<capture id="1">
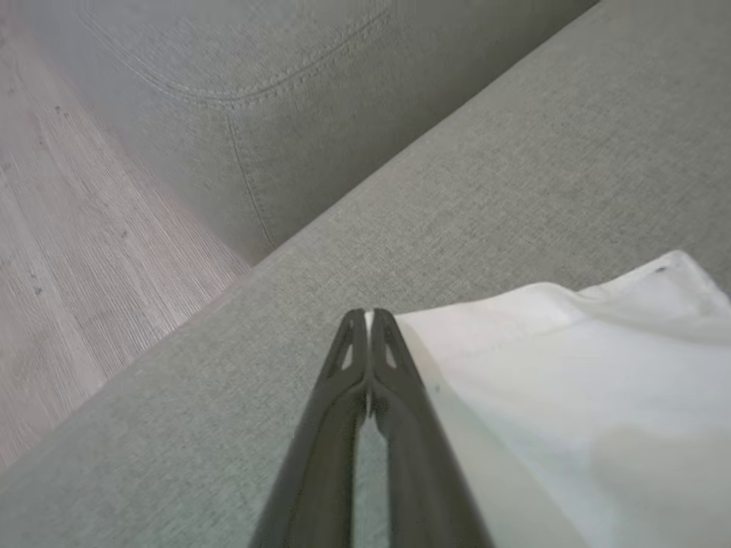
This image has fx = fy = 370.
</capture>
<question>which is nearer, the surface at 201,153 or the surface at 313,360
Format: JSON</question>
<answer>{"estimate": "surface at 313,360"}</answer>
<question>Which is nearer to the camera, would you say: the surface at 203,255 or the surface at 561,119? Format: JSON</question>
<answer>{"estimate": "surface at 561,119"}</answer>
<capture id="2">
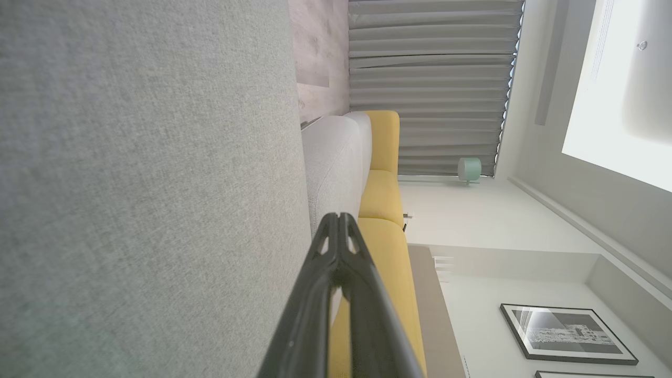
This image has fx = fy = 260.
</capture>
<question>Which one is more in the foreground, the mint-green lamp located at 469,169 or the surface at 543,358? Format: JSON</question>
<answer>{"estimate": "surface at 543,358"}</answer>
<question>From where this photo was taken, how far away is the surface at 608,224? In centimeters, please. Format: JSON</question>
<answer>{"estimate_cm": 202}</answer>
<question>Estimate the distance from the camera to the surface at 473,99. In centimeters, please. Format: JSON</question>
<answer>{"estimate_cm": 329}</answer>
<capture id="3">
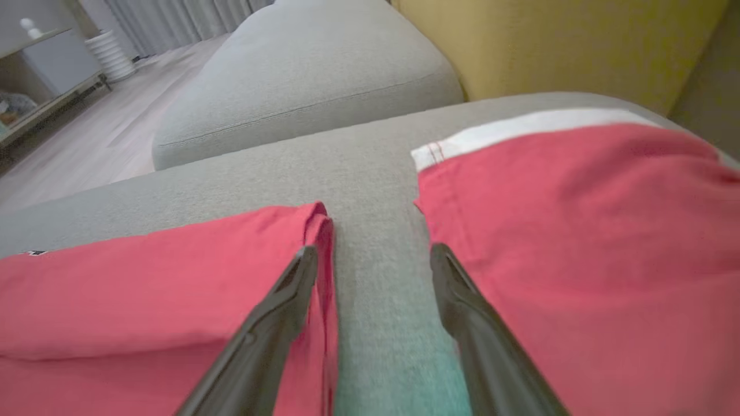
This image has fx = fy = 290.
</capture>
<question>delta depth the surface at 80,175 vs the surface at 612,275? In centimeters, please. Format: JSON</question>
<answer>{"estimate_cm": 116}</answer>
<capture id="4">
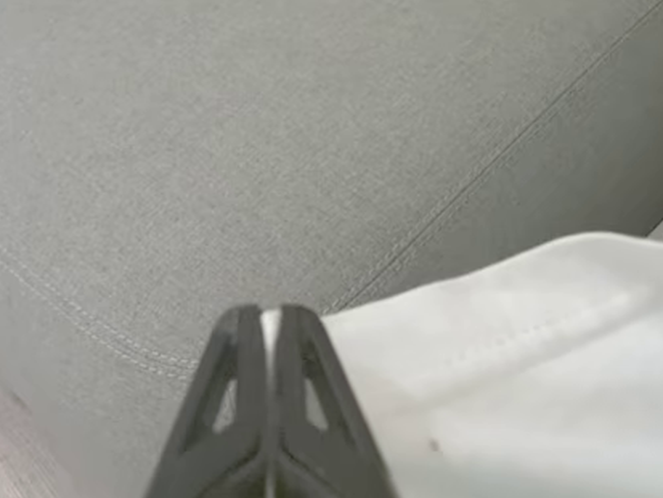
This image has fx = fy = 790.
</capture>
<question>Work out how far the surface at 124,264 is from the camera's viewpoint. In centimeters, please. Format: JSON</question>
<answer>{"estimate_cm": 42}</answer>
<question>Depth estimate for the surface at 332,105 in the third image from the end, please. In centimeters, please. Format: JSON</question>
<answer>{"estimate_cm": 236}</answer>
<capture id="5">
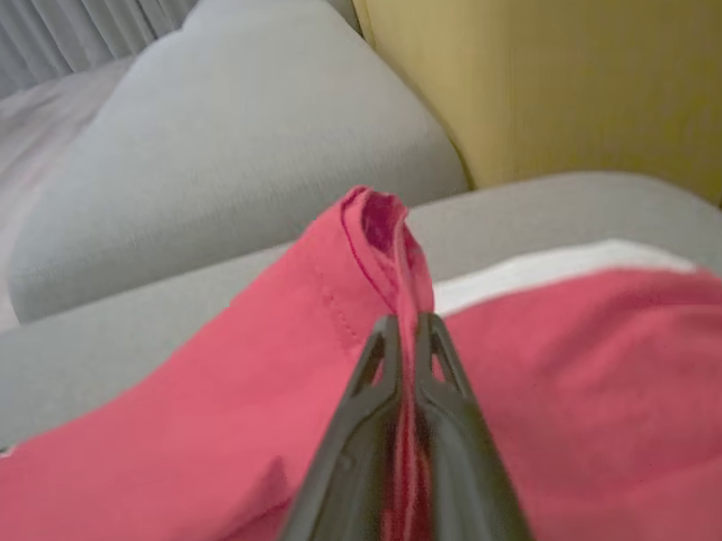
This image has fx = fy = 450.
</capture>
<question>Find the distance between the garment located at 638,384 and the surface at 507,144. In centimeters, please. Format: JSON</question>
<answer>{"estimate_cm": 38}</answer>
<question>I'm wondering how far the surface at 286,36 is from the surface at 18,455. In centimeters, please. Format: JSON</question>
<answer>{"estimate_cm": 89}</answer>
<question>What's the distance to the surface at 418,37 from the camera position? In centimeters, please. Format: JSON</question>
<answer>{"estimate_cm": 68}</answer>
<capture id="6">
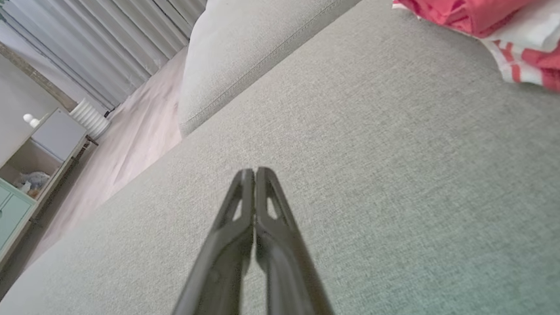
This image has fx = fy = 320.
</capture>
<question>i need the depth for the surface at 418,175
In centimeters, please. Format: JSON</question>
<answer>{"estimate_cm": 17}</answer>
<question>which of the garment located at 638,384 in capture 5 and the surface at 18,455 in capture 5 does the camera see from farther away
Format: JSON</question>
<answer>{"estimate": "surface at 18,455 in capture 5"}</answer>
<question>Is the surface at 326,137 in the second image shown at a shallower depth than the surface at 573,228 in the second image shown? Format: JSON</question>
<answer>{"estimate": true}</answer>
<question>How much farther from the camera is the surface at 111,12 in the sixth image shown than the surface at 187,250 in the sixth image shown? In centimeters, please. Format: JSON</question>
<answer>{"estimate_cm": 307}</answer>
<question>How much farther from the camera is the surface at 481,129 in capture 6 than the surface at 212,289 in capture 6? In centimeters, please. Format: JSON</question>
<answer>{"estimate_cm": 10}</answer>
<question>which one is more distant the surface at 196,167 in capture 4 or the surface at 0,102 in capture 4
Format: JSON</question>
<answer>{"estimate": "surface at 0,102 in capture 4"}</answer>
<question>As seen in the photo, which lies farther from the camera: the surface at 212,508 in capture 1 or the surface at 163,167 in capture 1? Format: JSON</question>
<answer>{"estimate": "surface at 163,167 in capture 1"}</answer>
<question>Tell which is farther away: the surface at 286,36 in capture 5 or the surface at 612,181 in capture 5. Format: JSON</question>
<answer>{"estimate": "surface at 286,36 in capture 5"}</answer>
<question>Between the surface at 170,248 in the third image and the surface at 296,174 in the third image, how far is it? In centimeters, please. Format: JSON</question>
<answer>{"estimate_cm": 11}</answer>
